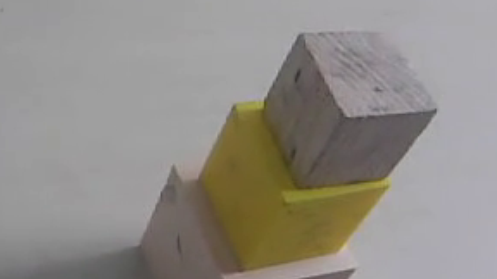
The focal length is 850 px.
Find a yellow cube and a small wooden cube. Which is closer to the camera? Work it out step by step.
Yellow cube: pixel (276, 223), depth ≈ 39.0 cm
Small wooden cube: pixel (349, 107), depth ≈ 34.9 cm
Depths: 34.9 < 39.0
Closer: small wooden cube
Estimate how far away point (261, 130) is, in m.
0.398
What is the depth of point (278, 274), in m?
0.426
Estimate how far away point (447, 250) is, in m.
0.582
